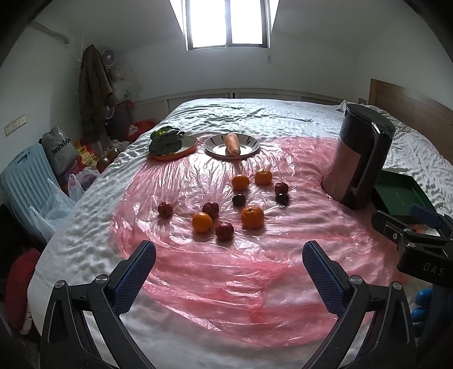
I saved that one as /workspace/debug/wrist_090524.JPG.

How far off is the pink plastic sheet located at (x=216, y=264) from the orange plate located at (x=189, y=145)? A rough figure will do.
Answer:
18 inches
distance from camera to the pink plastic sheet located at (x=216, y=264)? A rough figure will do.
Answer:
10 inches
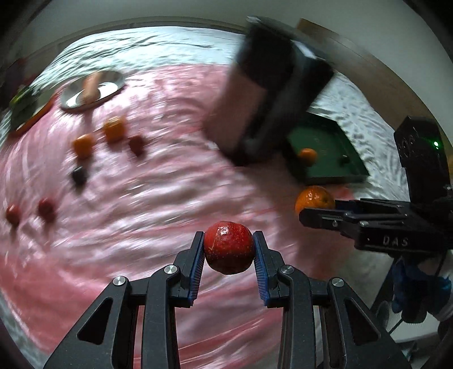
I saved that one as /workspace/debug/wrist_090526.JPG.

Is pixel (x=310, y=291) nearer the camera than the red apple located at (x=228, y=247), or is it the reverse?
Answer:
Pixel (x=310, y=291)
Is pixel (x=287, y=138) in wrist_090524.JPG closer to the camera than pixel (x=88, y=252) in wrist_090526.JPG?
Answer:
No
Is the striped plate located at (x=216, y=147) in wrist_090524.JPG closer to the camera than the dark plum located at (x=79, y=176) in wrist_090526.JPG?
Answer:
No
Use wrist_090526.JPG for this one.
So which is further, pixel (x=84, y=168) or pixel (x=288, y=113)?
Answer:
Pixel (x=84, y=168)
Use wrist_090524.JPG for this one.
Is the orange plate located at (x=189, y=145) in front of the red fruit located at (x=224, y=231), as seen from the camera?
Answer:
No
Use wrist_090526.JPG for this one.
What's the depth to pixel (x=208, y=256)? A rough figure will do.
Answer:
4 inches
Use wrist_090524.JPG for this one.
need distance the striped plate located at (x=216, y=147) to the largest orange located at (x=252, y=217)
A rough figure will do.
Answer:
15 inches
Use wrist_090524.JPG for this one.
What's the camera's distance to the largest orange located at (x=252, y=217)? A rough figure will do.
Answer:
12 inches
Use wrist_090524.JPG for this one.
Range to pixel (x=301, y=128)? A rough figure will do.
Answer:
29 inches
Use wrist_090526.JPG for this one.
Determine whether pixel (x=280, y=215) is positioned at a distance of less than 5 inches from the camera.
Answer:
No
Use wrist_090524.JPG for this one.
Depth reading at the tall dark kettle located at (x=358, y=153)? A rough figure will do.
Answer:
11 inches
